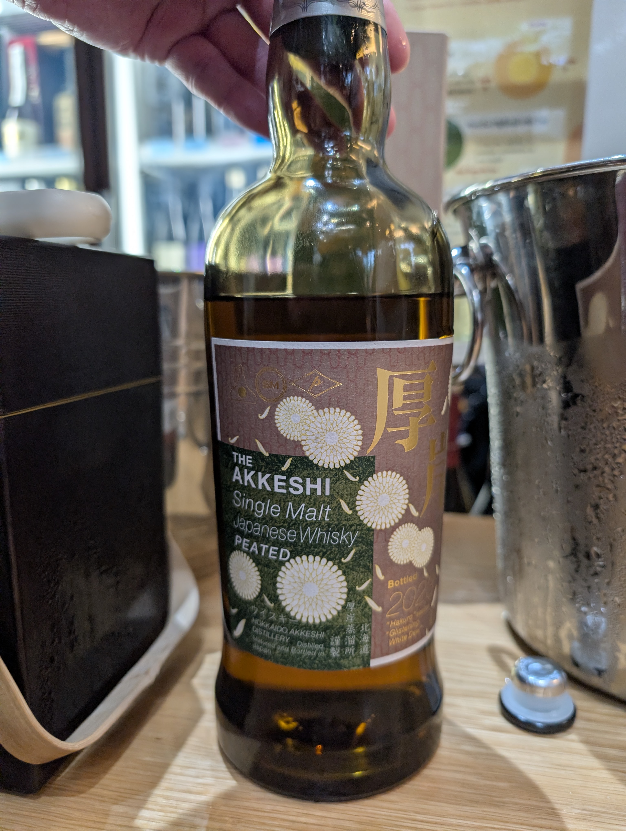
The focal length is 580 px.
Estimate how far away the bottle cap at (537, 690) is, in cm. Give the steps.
Endpoints: (537, 656), (537, 732)
Physical span ≈ 2.9 cm
Span in pixels = 732 − 656 = 76 px
Distance = focal length × physical span ÷ span in pixels = 580 × 2.9 ÷ 76 = 22.1 cm
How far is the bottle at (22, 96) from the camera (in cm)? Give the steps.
Endpoints: (22, 35), (22, 153)
Physical span ≈ 29.4 cm
Span in pixels = 153 − 35 = 118 px
Distance = focal length × physical span ÷ span in pixels = 580 × 29.4 ÷ 118 = 144.5 cm
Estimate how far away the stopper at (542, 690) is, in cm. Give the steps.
Endpoints: (537, 656), (537, 733)
Physical span ≈ 2.9 cm
Span in pixels = 733 − 656 = 77 px
Distance = focal length × physical span ÷ span in pixels = 580 × 2.9 ÷ 77 = 21.8 cm
